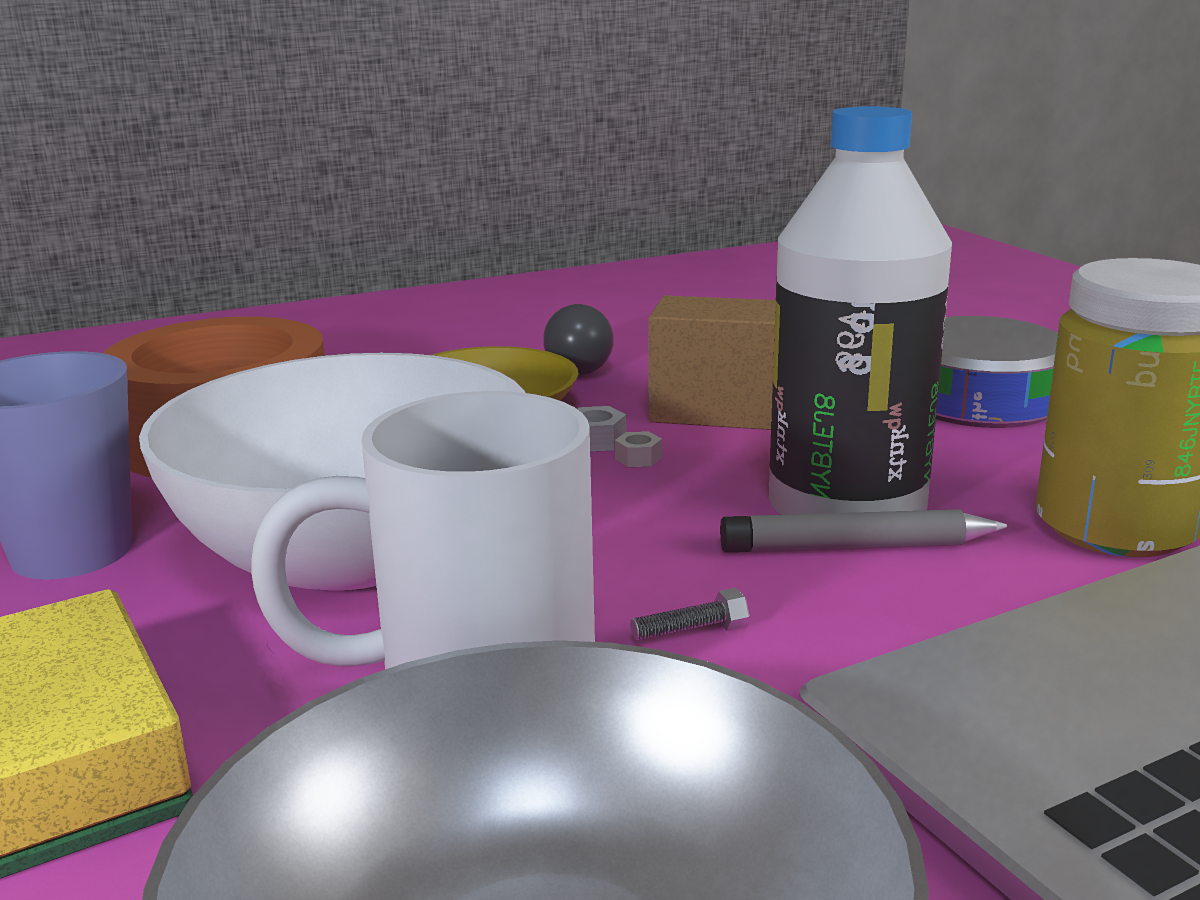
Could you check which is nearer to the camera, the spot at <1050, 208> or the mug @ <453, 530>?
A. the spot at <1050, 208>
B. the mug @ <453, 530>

B.

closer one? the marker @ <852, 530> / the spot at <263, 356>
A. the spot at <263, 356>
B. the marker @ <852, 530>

B.

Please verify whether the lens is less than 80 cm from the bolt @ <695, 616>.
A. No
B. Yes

B.

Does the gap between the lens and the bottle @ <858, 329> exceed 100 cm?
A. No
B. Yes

A.

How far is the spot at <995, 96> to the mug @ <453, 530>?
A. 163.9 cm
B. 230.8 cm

A.

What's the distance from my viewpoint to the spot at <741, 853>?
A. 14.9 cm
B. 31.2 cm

B.

